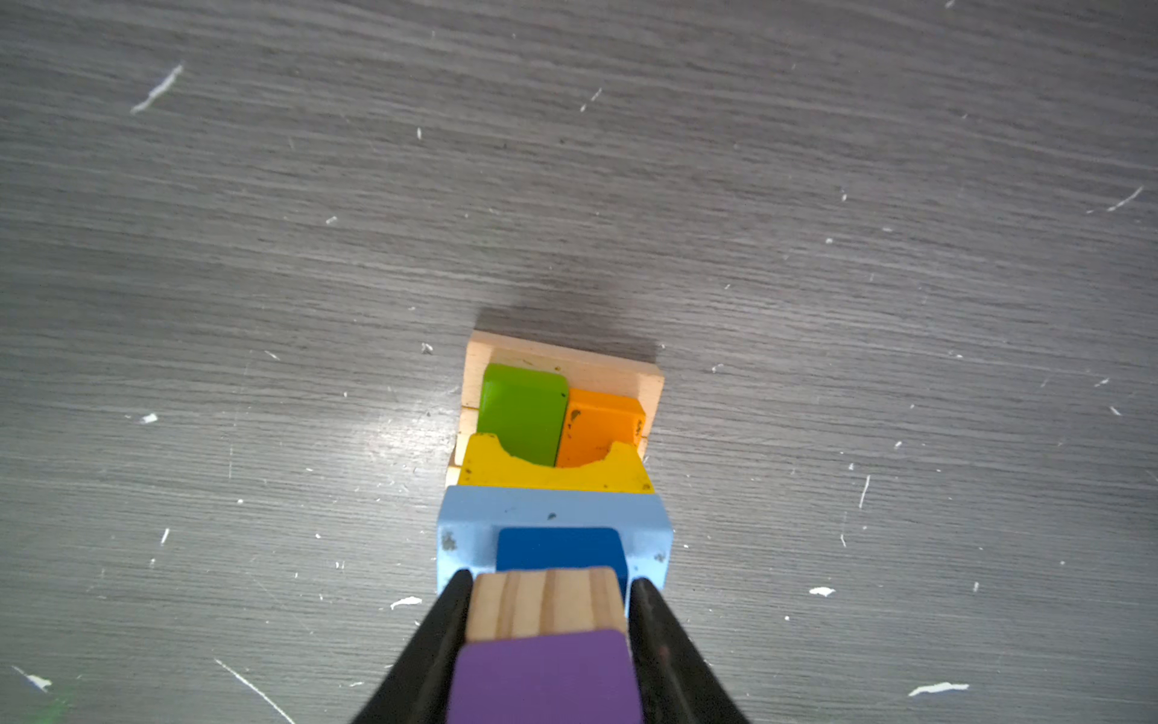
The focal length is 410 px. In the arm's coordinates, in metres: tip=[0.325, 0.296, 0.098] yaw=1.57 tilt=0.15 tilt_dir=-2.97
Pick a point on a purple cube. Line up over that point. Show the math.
Purple cube: pixel (544, 680)
Spot straight below the gripper: (554, 466)
Error right in the image ~ 0.000 m
Error up in the image ~ 0.013 m, after correcting for the viewing angle (in raw pixels, the point is below the landing spot)
Image right, in the arm's axes = (cos(yaw), sin(yaw)) = (cos(1.57), sin(1.57)) = (0.001, 1.000)
Image up, in the arm's axes = (-sin(yaw), cos(yaw)) = (-1.000, 0.001)
Move = error right * image right + error up * image up = 0.000 * (0.001, 1.000) + 0.013 * (-1.000, 0.001) = (-0.013, 0.000) m
Goal = tip + move = (0.325, 0.296) + (-0.013, 0.000) = (0.312, 0.296) m
Length of the move = sqrt((-0.013)**2 + 0.000**2) = 0.013 m
Already lined up (within 0.02 m)? 0.013 < 0.02, so yes
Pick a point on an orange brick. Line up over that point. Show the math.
Orange brick: pixel (605, 418)
Spot straight below the gripper: (554, 466)
Error right in the image ~ 0.017 m
Error up in the image ~ 0.016 m
Image right, in the arm's axes = (cos(yaw), sin(yaw)) = (cos(1.57), sin(1.57)) = (0.001, 1.000)
Image up, in the arm's axes = (-sin(yaw), cos(yaw)) = (-1.000, 0.001)
Move = error right * image right + error up * image up = 0.017 * (0.001, 1.000) + 0.016 * (-1.000, 0.001) = (-0.016, 0.017) m
Goal = tip + move = (0.325, 0.296) + (-0.016, 0.017) = (0.309, 0.313) m
Length of the move = sqrt((-0.016)**2 + 0.017**2) = 0.023 m
Already lined up (within 0.02 m)? 0.023 >= 0.02, so no
